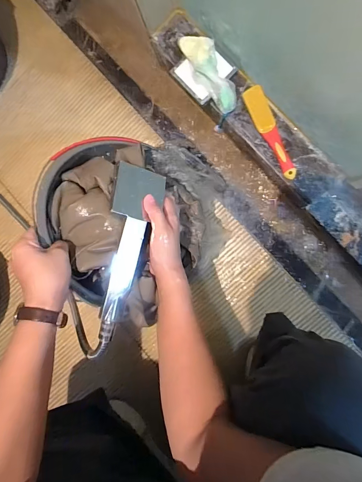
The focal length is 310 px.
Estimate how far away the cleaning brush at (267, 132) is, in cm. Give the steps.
Edges: (249, 87), (291, 180)
Actual span across the line of sight ~ 18.0 cm
Span in pixels = sqrt((291 - 249)**2 + (180 - 87)**2) = 102 px
Depth = focal length * actual span / span in pixels = 310 * 18.0 / 102 = 54.7 cm
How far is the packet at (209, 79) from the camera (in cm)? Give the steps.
Edges: (188, 36), (227, 115)
Actual span across the line of sight ~ 15.6 cm
Span in pixels = sqrt((227 - 188)**2 + (115 - 36)**2) = 88 px
Depth = focal length * actual span / span in pixels = 310 * 15.6 / 88 = 55.0 cm
